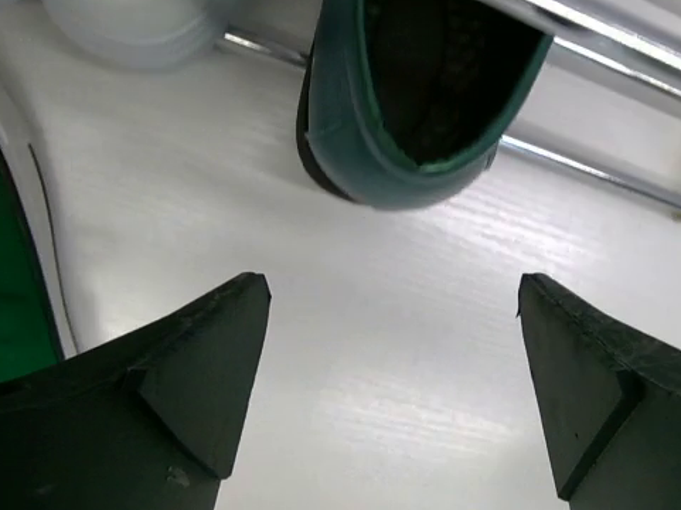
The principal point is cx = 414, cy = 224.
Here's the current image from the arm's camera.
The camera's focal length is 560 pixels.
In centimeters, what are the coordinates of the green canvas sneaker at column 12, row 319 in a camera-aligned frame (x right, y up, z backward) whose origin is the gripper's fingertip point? (-16.4, -2.4, -8.1)
